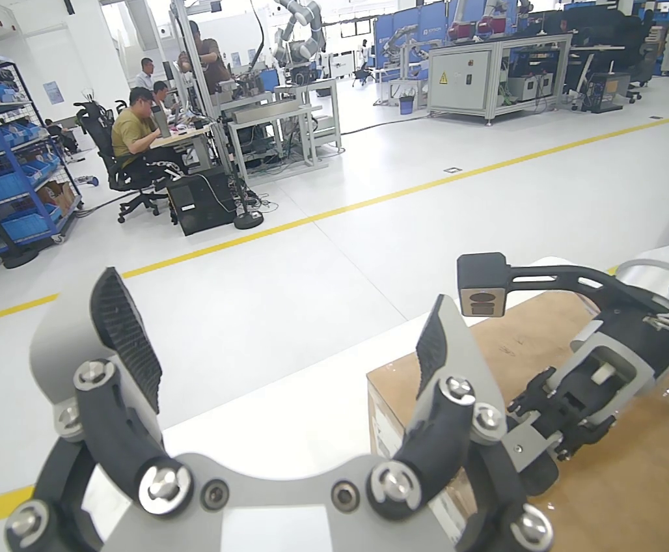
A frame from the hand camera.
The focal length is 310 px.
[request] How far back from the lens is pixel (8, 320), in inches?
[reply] 66.1 inches.
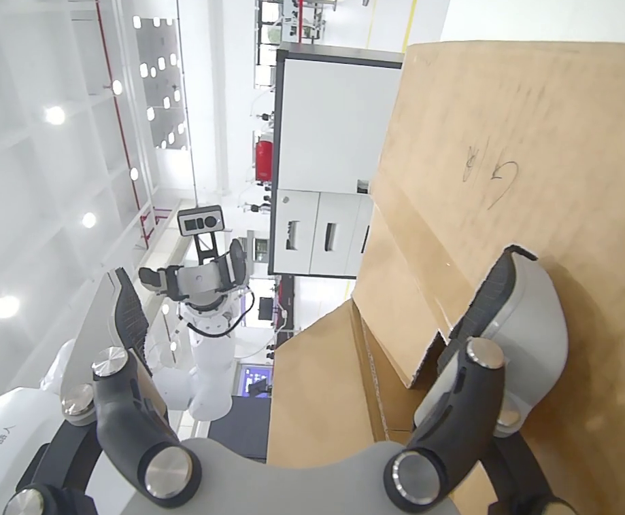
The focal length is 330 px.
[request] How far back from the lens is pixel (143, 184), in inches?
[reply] 236.0 inches.
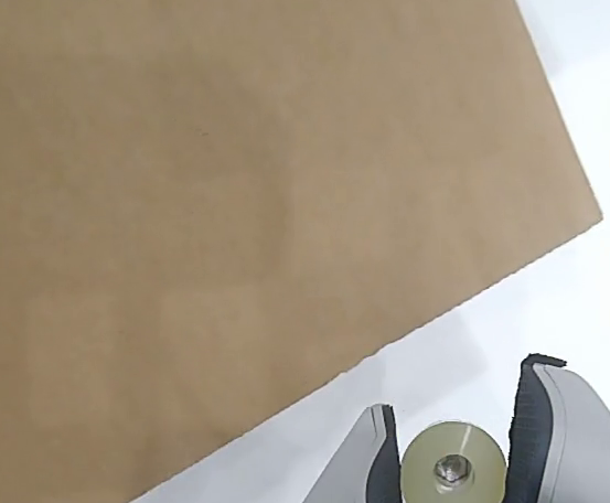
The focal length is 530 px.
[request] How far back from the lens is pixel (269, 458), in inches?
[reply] 9.8 inches.
